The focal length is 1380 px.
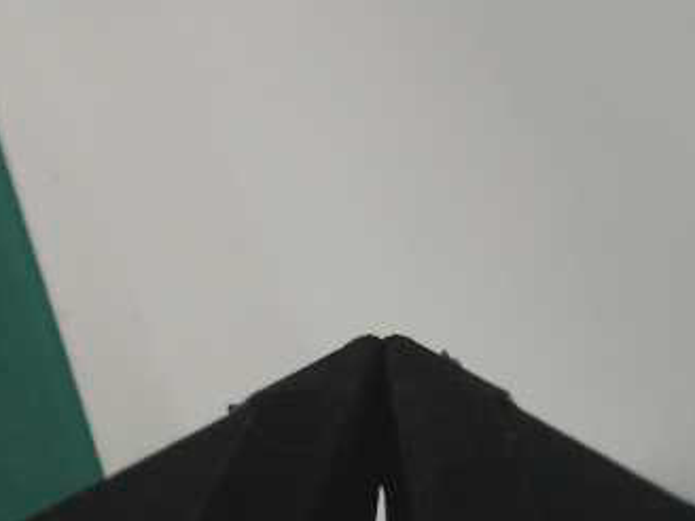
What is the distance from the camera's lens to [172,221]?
35.1cm

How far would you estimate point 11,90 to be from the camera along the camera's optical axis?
1.268 ft

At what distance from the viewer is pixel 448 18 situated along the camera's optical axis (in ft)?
1.215

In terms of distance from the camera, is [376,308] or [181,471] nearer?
[181,471]

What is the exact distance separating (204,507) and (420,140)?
0.850ft

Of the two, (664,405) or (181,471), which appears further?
(664,405)

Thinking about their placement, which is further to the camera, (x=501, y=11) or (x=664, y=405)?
(x=501, y=11)

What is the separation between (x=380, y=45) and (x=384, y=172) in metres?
0.042

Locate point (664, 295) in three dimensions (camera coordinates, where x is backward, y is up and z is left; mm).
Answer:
(-311, -8, -72)

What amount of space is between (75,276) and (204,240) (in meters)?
0.034

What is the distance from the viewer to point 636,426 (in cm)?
29.3

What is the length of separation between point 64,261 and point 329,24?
0.316 ft

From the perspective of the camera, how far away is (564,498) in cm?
9.7

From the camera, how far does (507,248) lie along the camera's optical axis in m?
0.326

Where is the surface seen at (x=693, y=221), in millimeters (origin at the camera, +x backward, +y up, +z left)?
(-321, 9, -81)

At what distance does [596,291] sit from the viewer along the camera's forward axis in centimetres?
31.5

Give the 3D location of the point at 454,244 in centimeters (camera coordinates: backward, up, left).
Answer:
(-33.0, 0.4, -2.6)

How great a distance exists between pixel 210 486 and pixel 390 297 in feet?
0.737

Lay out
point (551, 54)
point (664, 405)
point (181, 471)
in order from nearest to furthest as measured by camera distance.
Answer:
point (181, 471), point (664, 405), point (551, 54)

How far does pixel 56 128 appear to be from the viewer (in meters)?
0.376

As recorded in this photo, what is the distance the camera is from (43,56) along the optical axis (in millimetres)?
392

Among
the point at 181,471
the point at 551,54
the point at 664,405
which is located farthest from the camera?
the point at 551,54

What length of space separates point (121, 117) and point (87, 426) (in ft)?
0.294
